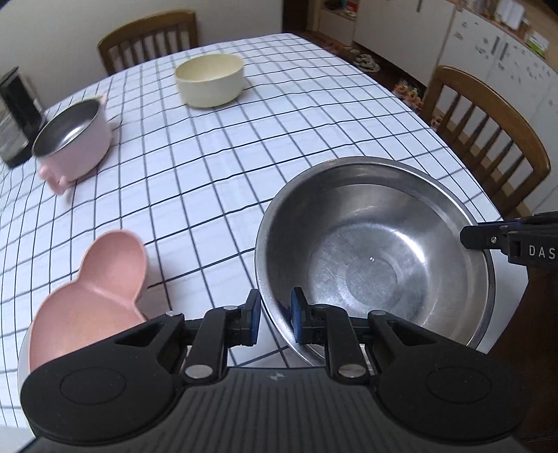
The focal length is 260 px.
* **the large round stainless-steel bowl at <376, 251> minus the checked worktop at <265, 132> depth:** -12.1 cm
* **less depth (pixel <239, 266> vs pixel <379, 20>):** Pixel <239, 266>
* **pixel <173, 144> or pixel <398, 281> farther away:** Pixel <173, 144>
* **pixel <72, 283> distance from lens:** 16.4 cm
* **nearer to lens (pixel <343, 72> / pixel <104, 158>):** Pixel <104, 158>
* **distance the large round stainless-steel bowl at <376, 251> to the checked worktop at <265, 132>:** 21.3 cm
